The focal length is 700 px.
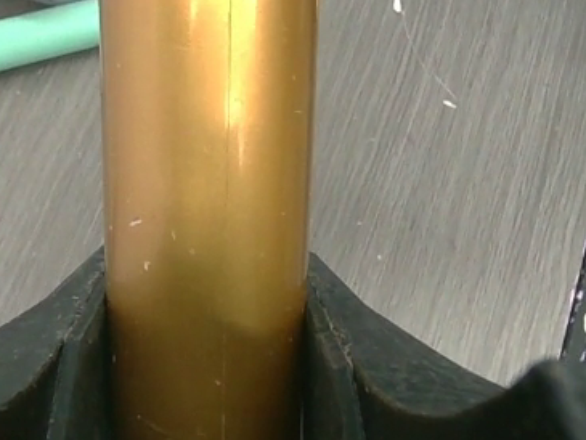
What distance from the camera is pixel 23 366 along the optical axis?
80mm

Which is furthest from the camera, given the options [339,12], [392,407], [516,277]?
[339,12]

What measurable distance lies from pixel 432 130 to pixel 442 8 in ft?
0.302

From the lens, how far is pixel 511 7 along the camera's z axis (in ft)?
1.541

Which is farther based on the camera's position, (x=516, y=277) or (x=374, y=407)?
(x=516, y=277)

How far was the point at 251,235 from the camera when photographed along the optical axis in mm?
98

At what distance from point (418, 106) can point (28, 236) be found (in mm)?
262

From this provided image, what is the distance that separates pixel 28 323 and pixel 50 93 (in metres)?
0.404

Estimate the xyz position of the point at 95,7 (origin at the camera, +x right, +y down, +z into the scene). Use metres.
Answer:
(-0.135, -0.145, 0.453)

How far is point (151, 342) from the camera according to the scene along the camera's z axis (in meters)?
0.100

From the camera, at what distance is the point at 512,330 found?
1.312ft

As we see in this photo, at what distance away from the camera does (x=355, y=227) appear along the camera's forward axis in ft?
1.390

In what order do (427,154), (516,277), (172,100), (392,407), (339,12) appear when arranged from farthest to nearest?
(339,12) > (427,154) > (516,277) > (172,100) > (392,407)

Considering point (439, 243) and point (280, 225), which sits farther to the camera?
point (439, 243)

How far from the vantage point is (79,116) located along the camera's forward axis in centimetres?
45.7

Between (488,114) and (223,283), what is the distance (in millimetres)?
377

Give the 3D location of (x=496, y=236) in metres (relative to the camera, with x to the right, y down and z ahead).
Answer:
(0.116, 0.009, 0.418)

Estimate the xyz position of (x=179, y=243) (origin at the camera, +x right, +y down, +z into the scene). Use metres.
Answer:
(-0.016, 0.003, 0.096)

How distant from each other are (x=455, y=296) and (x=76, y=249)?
229 millimetres

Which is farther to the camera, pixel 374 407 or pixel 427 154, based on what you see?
pixel 427 154

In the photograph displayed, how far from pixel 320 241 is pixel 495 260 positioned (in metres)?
0.100

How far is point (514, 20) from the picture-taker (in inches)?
18.37

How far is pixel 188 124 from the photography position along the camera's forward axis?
9.2 centimetres
